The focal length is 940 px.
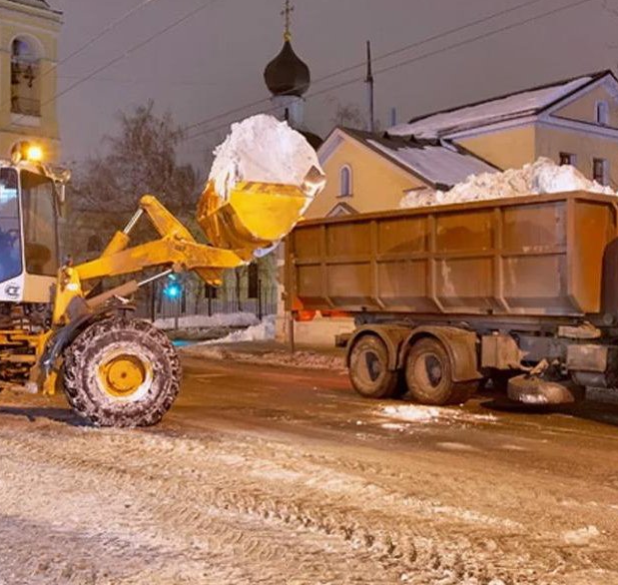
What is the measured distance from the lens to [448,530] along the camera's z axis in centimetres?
648

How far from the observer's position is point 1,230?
11.1 meters

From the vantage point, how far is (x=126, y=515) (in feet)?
22.2

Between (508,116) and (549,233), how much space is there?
1962 cm

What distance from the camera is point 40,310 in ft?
38.0

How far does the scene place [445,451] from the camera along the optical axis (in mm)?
9642

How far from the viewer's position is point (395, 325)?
1470 centimetres

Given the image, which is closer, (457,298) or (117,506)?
(117,506)

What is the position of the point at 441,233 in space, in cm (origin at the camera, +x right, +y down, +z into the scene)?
(194, -87, 1372)

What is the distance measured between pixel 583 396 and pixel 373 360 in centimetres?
343

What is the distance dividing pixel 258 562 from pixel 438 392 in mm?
8140

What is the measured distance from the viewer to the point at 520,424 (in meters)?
11.8

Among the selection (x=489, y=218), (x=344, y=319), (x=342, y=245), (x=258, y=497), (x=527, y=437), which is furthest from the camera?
(x=344, y=319)

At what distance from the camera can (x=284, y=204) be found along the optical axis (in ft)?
35.3

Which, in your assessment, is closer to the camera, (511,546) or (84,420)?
(511,546)

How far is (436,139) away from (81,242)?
2198 cm

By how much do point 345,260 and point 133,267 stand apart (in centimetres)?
471

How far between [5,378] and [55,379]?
0.88 meters

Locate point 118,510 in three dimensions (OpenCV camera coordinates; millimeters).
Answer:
(-1402, 1603, 6902)

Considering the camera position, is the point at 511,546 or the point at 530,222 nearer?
the point at 511,546

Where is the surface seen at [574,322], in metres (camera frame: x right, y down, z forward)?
(3.48, 0.40, 12.31)

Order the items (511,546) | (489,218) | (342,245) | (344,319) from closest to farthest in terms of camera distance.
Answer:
1. (511,546)
2. (489,218)
3. (342,245)
4. (344,319)

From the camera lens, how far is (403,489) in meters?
7.70
